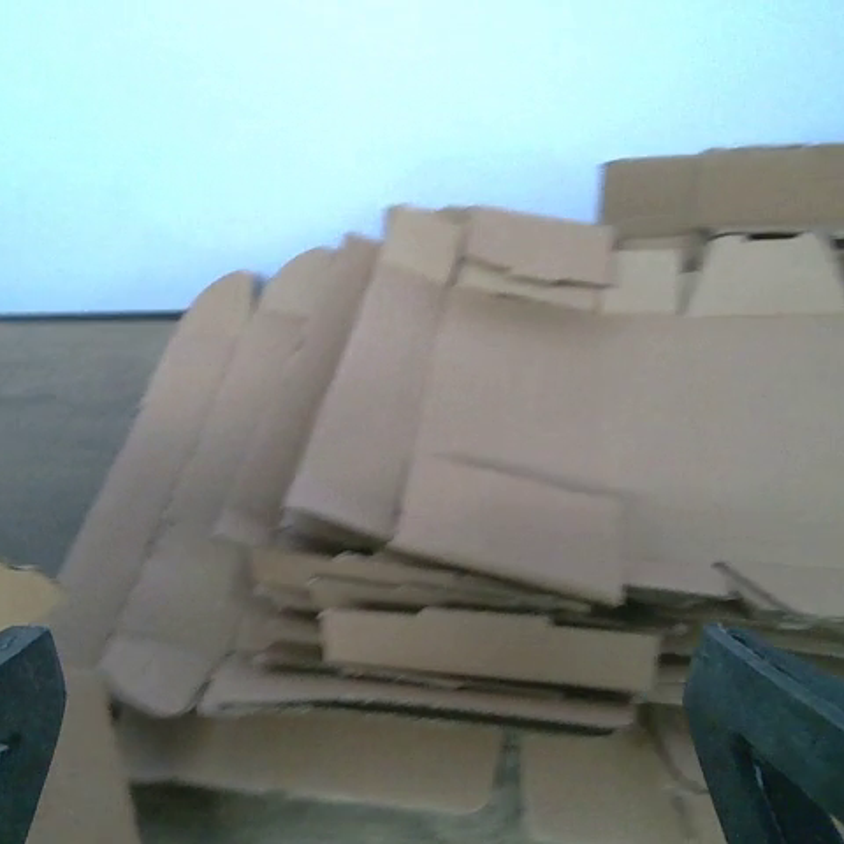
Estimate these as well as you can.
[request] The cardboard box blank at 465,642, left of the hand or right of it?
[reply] Right
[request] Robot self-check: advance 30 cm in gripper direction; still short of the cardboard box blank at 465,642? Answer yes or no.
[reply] No
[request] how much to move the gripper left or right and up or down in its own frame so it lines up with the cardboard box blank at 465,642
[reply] 3.6 cm to the right, then 11.7 cm down
